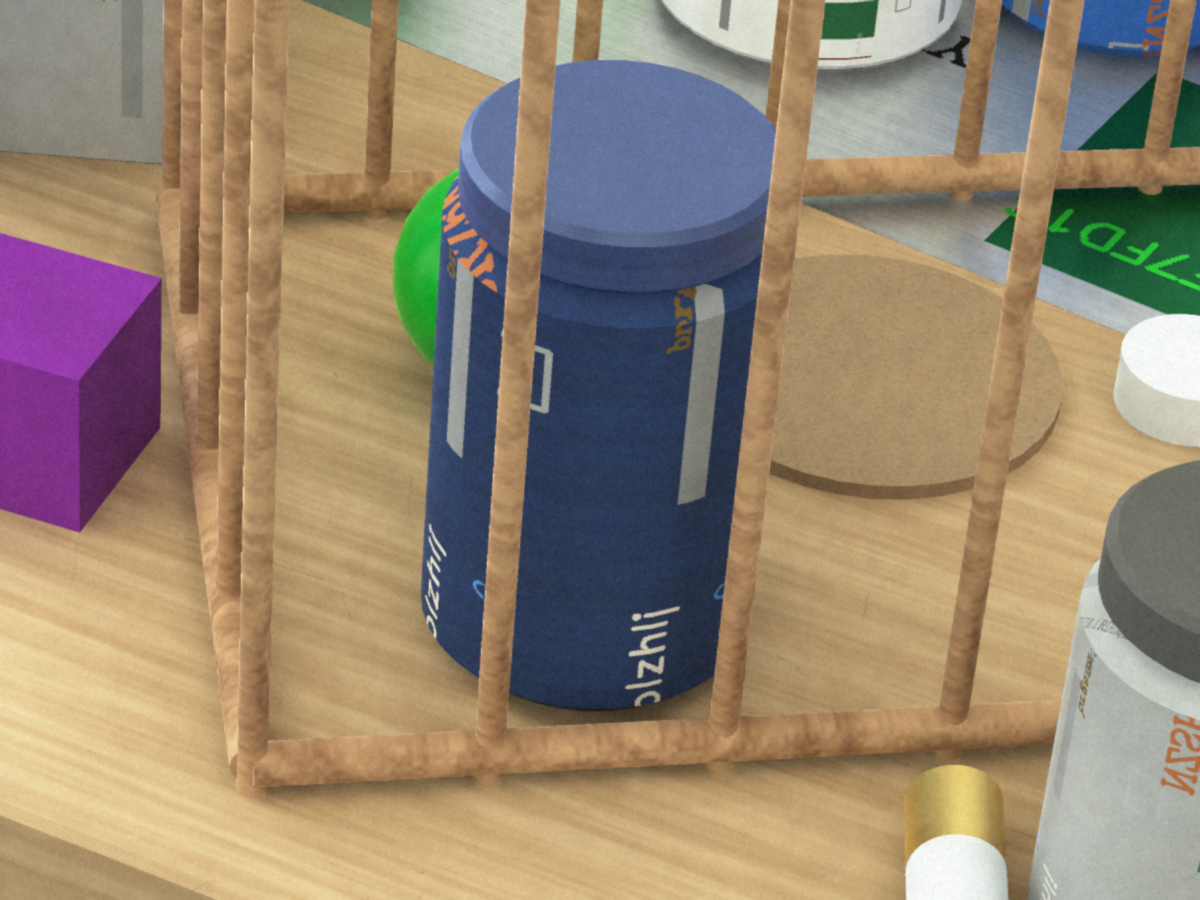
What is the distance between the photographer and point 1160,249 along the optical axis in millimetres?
1091

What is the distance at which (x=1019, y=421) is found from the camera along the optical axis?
102.3 centimetres

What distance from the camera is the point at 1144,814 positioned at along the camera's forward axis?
83.6cm

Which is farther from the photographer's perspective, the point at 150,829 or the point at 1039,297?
the point at 1039,297

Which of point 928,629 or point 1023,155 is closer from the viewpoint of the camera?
point 928,629

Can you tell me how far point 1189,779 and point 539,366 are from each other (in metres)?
0.16

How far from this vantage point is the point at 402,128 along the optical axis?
111.2cm

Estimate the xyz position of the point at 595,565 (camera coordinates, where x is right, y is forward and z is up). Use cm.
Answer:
(-0.1, 90.2, -2.4)

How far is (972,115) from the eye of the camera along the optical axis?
1.09 m

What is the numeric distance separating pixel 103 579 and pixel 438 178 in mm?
167

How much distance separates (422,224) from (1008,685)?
17.5 cm

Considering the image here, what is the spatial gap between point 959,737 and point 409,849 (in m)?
0.12

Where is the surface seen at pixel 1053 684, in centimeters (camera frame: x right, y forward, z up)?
(10.1, 95.3, -5.2)

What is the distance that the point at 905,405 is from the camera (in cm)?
102.5

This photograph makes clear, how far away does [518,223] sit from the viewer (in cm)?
82.5

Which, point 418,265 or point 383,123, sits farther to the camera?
point 383,123

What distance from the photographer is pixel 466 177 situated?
2.867ft
